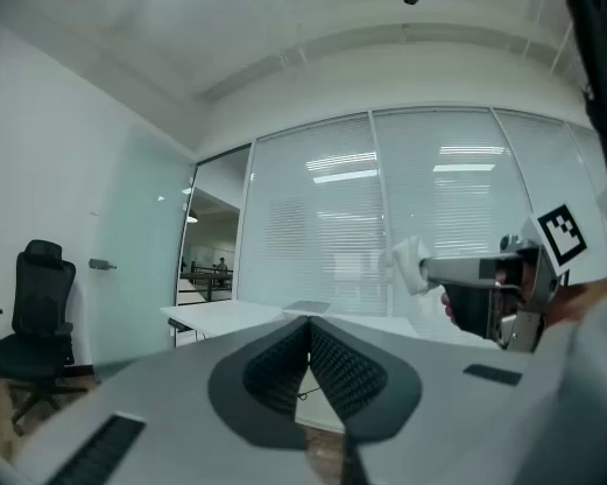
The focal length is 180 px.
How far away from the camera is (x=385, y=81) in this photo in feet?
3.47

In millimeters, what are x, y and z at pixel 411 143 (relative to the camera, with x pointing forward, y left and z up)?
(965, -732, 652)

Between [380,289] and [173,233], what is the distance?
1921 millimetres

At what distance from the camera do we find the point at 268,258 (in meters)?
1.24

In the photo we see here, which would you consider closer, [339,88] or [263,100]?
[339,88]

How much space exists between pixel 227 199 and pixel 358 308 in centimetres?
232.4

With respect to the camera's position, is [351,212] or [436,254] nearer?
[436,254]

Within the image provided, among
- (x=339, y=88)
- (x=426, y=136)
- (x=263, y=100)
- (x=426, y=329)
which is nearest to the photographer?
(x=426, y=329)

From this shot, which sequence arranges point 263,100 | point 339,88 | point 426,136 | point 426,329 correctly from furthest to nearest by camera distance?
point 263,100 → point 339,88 → point 426,136 → point 426,329

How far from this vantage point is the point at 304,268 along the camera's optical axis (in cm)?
113.6

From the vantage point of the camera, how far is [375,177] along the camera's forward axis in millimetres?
1036

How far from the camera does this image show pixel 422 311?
835mm

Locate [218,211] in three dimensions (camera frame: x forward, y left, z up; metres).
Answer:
(4.234, 2.196, 0.774)

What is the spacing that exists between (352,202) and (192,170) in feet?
5.90

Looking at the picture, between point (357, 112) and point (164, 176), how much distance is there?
6.120 ft

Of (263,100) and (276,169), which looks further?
(263,100)

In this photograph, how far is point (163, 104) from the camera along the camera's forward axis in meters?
1.33

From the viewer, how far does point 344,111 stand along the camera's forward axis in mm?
1142

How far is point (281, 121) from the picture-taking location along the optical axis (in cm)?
136.1

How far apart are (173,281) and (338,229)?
1.73 metres

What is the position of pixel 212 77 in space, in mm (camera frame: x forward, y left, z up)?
(1431, 1089, 1923)

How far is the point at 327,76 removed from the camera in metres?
1.27

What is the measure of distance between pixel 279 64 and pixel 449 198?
7.370 ft
